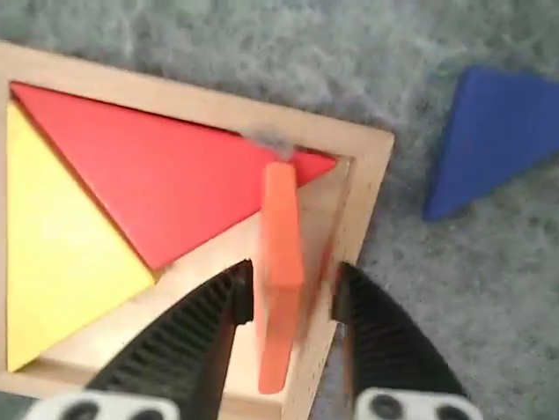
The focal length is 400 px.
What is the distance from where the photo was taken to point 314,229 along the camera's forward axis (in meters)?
0.137

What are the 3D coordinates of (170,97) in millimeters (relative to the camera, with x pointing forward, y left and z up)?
(120, 33, 34)

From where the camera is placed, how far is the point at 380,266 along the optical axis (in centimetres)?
14.4

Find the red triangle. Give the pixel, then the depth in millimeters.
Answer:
[165,167], 126 millimeters

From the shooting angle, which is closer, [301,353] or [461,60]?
[461,60]

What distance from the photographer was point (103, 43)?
0.124 metres

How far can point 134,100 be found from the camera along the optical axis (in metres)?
0.120

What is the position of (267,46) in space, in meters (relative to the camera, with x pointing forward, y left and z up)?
(0.122, 0.004, 0.050)

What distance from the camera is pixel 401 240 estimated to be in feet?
0.460

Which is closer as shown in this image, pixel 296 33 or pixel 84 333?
pixel 296 33

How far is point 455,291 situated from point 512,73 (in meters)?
0.075

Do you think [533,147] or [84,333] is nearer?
[533,147]

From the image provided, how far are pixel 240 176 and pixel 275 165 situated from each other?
1.3 centimetres

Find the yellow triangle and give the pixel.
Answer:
(59, 228)

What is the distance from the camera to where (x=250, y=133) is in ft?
0.401

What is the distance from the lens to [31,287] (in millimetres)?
141

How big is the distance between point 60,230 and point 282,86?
0.087 m

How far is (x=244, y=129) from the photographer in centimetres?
12.2

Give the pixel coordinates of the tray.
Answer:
(367, 187)
